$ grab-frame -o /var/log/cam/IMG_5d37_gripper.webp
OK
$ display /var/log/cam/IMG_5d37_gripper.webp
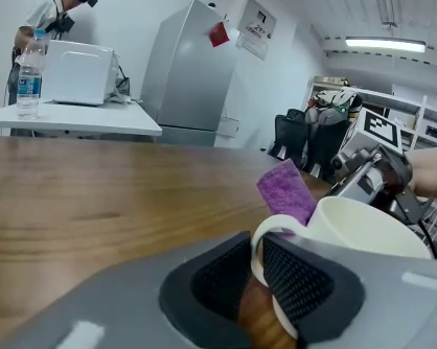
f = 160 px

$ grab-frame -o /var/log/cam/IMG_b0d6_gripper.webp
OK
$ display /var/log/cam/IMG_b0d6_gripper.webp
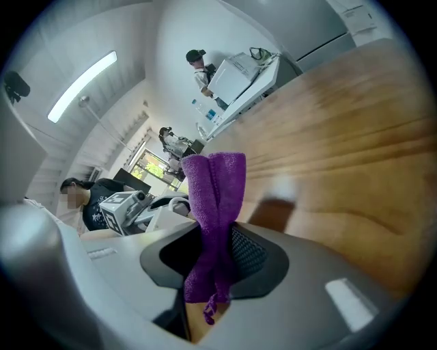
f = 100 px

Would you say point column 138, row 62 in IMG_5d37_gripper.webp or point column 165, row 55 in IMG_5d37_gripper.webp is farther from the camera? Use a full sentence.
Measured from the camera, the farther of point column 138, row 62 in IMG_5d37_gripper.webp and point column 165, row 55 in IMG_5d37_gripper.webp is point column 138, row 62 in IMG_5d37_gripper.webp.
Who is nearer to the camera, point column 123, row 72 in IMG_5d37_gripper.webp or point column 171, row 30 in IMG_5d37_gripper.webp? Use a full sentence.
Out of point column 123, row 72 in IMG_5d37_gripper.webp and point column 171, row 30 in IMG_5d37_gripper.webp, closest to the camera is point column 171, row 30 in IMG_5d37_gripper.webp.
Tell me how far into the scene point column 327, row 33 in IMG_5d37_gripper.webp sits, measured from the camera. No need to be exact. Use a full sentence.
Along the camera's viewing axis, point column 327, row 33 in IMG_5d37_gripper.webp is 1.91 metres out.
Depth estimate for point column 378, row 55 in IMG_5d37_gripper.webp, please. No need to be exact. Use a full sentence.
The depth at point column 378, row 55 in IMG_5d37_gripper.webp is 1.62 metres.
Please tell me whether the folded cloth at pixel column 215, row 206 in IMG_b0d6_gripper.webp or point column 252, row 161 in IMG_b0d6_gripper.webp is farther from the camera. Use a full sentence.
In terms of distance to the camera, between the folded cloth at pixel column 215, row 206 in IMG_b0d6_gripper.webp and point column 252, row 161 in IMG_b0d6_gripper.webp the larger belongs to point column 252, row 161 in IMG_b0d6_gripper.webp.
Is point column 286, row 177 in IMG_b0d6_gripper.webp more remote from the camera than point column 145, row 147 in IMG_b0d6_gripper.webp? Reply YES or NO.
NO.
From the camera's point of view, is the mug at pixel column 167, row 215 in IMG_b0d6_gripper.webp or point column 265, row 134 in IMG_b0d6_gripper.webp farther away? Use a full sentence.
When point column 265, row 134 in IMG_b0d6_gripper.webp and the mug at pixel column 167, row 215 in IMG_b0d6_gripper.webp are compared by camera distance, the farther is point column 265, row 134 in IMG_b0d6_gripper.webp.
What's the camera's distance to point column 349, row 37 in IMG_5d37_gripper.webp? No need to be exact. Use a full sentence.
The z-distance from the camera to point column 349, row 37 in IMG_5d37_gripper.webp is 1.34 metres.
